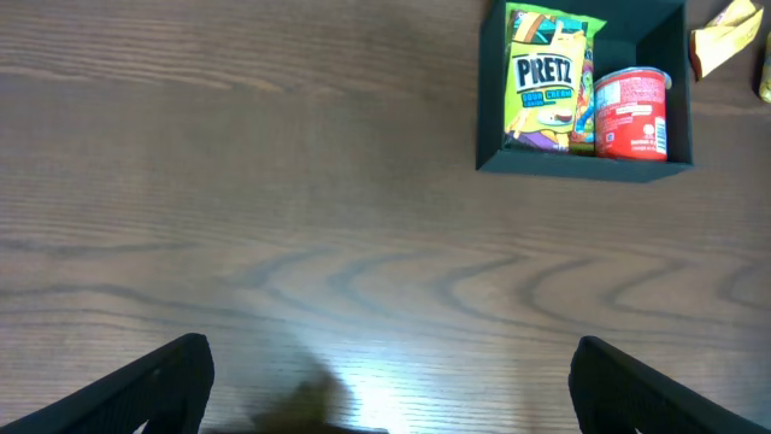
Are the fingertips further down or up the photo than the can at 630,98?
The fingertips are further down in the photo.
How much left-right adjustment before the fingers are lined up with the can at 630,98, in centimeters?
25.0 cm to the right to line up with the can at 630,98.
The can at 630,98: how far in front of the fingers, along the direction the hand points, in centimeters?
Still 34.7 cm.
